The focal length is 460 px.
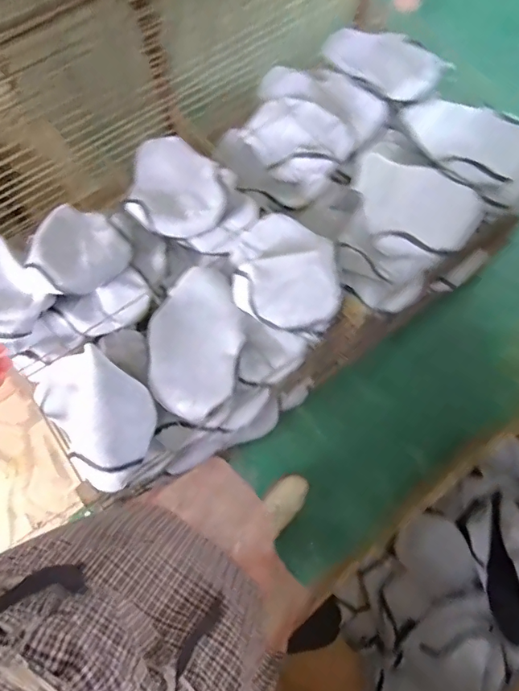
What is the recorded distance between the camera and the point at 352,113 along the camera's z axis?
105.6cm

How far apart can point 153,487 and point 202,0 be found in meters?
0.940

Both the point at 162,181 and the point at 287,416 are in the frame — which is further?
the point at 287,416

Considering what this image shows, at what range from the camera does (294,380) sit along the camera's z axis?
1080 millimetres

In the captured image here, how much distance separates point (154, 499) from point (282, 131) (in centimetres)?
81.9

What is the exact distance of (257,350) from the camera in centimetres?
86.7

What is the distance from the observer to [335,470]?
1246 mm

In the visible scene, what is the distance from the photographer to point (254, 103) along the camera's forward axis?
1205 millimetres

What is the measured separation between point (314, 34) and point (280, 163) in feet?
1.245

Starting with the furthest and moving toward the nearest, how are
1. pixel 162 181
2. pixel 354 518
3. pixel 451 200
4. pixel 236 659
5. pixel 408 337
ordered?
pixel 408 337
pixel 354 518
pixel 162 181
pixel 451 200
pixel 236 659

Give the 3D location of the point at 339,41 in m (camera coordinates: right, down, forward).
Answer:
(0.197, -0.745, 1.159)

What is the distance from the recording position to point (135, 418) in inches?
30.14

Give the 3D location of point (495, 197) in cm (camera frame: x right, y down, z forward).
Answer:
(45.5, -28.5, 91.0)

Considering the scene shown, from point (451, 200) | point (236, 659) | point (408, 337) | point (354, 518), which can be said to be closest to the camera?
point (236, 659)

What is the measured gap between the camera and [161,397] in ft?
2.653

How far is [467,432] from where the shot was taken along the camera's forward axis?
3.895 ft

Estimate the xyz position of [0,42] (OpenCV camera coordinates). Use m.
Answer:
(-0.444, -0.519, 0.803)

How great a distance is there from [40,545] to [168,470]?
328 millimetres

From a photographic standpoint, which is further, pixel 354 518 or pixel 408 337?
pixel 408 337

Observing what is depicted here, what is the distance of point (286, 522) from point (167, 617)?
0.490 metres

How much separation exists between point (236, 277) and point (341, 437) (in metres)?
0.618

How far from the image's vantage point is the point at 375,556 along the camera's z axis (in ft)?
3.608

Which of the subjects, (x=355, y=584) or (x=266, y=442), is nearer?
(x=355, y=584)
